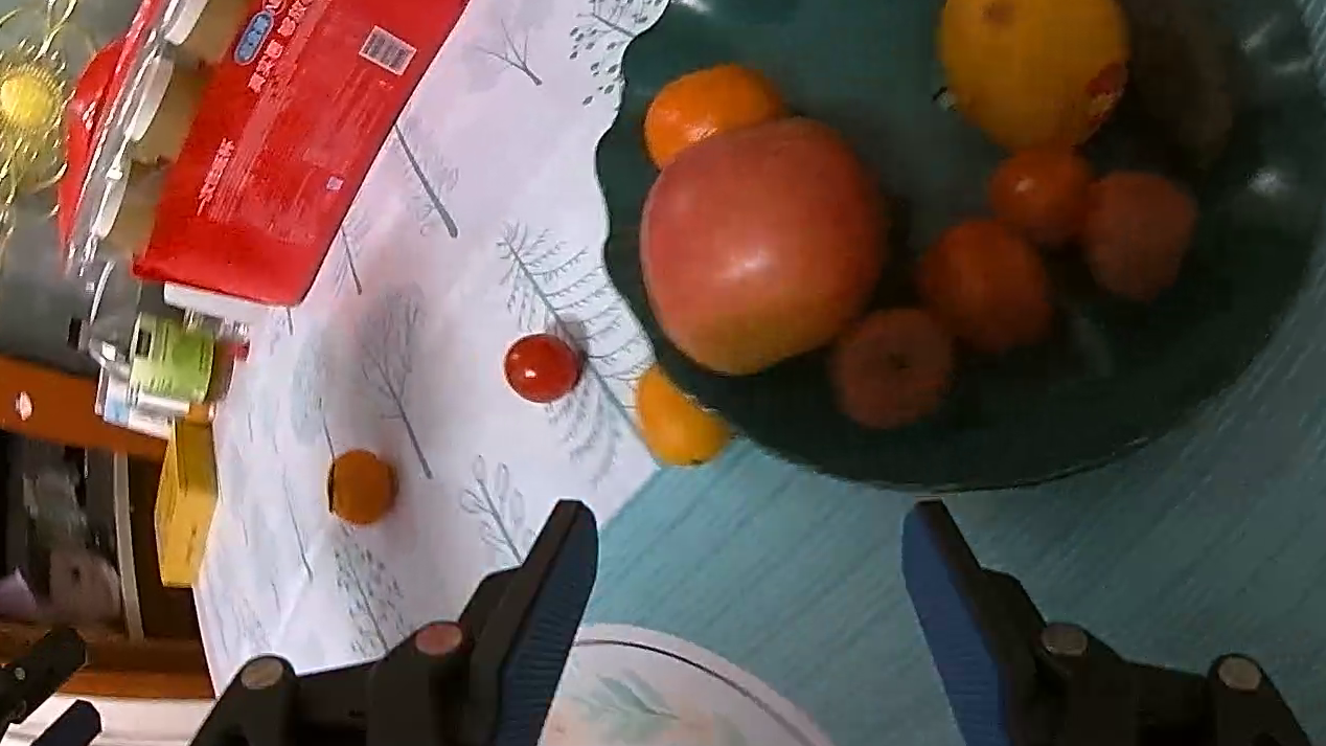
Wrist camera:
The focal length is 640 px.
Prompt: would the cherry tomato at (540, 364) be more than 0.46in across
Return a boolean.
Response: True

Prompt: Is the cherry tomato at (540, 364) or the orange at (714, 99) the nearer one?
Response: The orange

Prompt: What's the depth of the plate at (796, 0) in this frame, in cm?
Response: 22.4cm

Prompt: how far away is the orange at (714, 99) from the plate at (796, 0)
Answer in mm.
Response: 76mm

